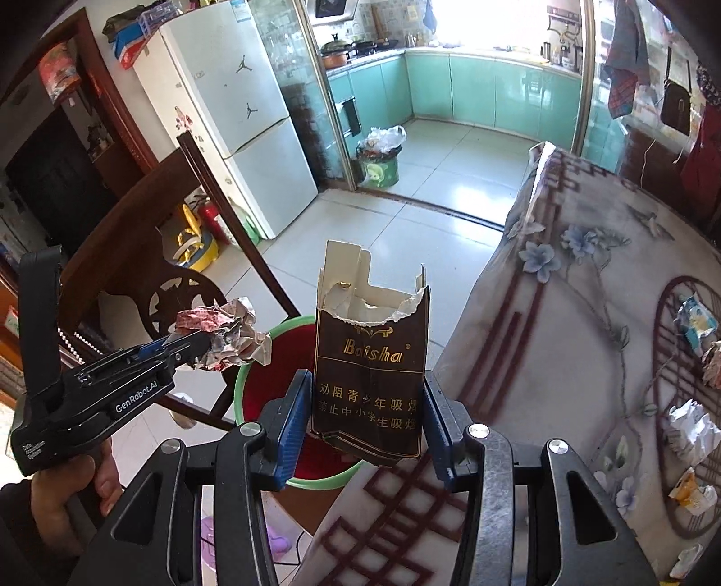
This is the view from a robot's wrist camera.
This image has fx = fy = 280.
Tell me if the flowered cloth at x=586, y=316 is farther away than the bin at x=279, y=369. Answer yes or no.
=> no
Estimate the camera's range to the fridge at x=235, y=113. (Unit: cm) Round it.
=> It's 100 centimetres away.
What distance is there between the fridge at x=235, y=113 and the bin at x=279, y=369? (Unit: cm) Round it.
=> My estimate is 127 centimetres.
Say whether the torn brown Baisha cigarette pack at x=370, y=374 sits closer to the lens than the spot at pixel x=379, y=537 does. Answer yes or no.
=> yes
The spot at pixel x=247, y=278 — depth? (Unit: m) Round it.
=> It's roughly 1.48 metres from the lens.
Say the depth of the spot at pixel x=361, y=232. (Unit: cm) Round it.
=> Its depth is about 148 centimetres.
